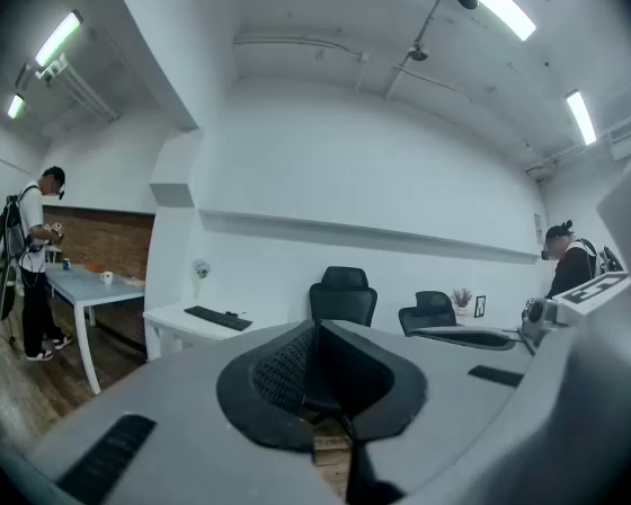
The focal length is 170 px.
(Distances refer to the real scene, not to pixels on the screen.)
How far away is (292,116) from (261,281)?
1471mm

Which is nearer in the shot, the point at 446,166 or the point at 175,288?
the point at 175,288

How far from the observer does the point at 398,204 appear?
1.306 m

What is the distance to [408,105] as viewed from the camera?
1408mm

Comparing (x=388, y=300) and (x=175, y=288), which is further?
(x=388, y=300)

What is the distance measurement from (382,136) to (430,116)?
36.82 inches

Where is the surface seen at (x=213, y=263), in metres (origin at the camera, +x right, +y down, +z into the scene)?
(-0.840, 0.100, 1.287)

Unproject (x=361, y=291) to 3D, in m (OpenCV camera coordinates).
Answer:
(0.341, 0.295, 1.248)

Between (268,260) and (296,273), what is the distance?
0.805 ft

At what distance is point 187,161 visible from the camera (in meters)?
0.977

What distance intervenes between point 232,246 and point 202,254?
0.283m

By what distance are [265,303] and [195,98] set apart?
1691mm

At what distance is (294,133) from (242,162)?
20.09 inches

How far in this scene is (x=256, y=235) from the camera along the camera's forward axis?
1335 millimetres

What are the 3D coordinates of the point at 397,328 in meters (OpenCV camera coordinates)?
(0.723, 0.690, 1.386)

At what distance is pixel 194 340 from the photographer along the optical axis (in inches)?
27.55

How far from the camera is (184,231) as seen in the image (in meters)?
1.095

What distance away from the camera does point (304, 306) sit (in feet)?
4.382

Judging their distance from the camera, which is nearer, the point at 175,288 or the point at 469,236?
the point at 175,288

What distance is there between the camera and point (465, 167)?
1444 mm

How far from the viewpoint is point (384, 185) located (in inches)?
51.30
